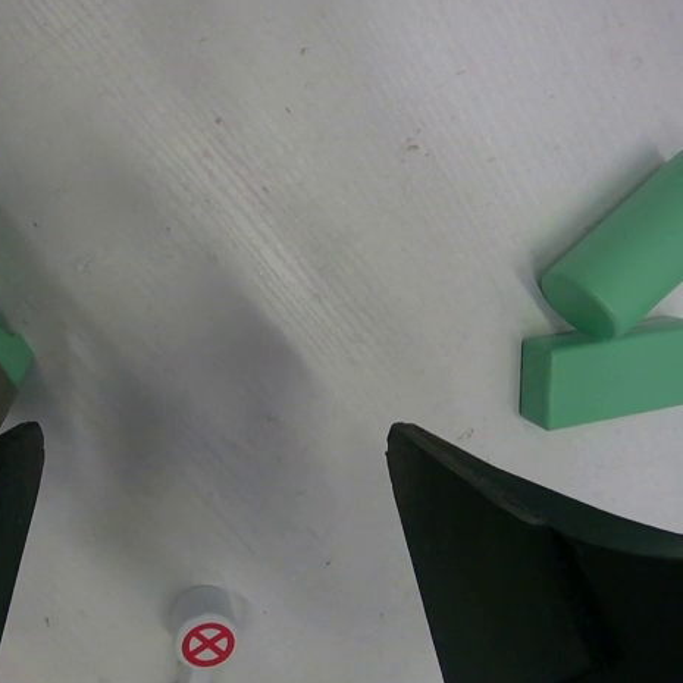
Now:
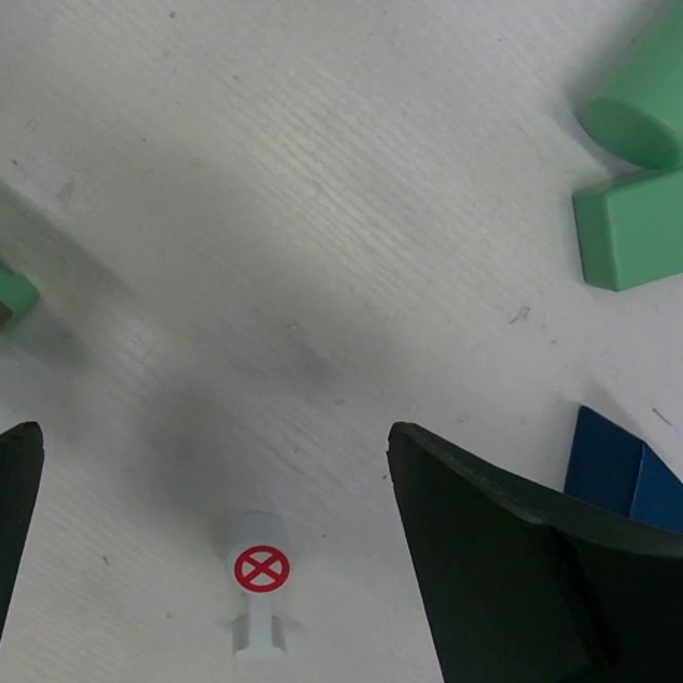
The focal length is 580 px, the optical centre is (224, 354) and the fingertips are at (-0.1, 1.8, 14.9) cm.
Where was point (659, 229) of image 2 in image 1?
[587, 386]
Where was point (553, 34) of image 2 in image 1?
[529, 208]
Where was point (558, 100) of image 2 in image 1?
[524, 262]
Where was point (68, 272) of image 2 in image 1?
[66, 338]
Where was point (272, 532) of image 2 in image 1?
[221, 608]
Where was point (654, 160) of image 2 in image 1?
[591, 329]
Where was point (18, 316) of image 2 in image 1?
[18, 386]
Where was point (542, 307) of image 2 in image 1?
[483, 430]
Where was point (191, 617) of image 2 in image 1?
[124, 682]
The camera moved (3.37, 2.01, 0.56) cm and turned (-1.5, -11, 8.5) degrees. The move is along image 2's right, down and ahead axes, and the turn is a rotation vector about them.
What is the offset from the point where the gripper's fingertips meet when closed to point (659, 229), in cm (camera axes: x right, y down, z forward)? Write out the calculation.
Same point in image 1: (587, 386)
Lens distortion: small
Corrected for the turn = (587, 386) rotated by (1.5, 11, -8.5) degrees = (765, 303)
Disparity in x = 765 - 659 = 106 px
Pixels from centre = 765 - 224 = 541 px
Depth = (focal length × move right - pixels from centre × move ahead) / disparity = (580 × 3.37 - 541 × 0.56) / 106 = (1954.6 - 302.96) / 106 = 1651.64 / 106 = 15.6 cm
Right of the camera ≈ 11.9 cm
Down from the camera ≈ -3.4 cm
From the fingertips = (right, down, depth) - fingertips = (11.9, -3.4, 15.6) - (-0.1, 1.8, 14.9) = (12.0, -5.2, 0.7) cm
Would closing now pinch that exact spot? no
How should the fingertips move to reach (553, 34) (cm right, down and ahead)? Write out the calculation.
Same point in image 1: (529, 208)
Lens distortion: small
Corrected for the turn = (529, 208) rotated by (1.5, 11, -8.5) degrees = (661, 113)
Disparity in x = 661 - 553 = 108 px
Pixels from centre = 661 - 224 = 437 px
Depth = (focal length × move right - pixels from centre × move ahead) / disparity = (580 × 3.37 - 437 × 0.56) / 108 = (1954.6 - 244.72) / 108 = 1709.88 / 108 = 15.8 cm
Right of the camera ≈ 9.1 cm
Down from the camera ≈ -8.9 cm
From the fingertips = (right, down, depth) - fingertips = (9.1, -8.9, 15.8) - (-0.1, 1.8, 14.9) = (9.2, -10.7, 0.9) cm
Would closing now pinch that exact spot? no
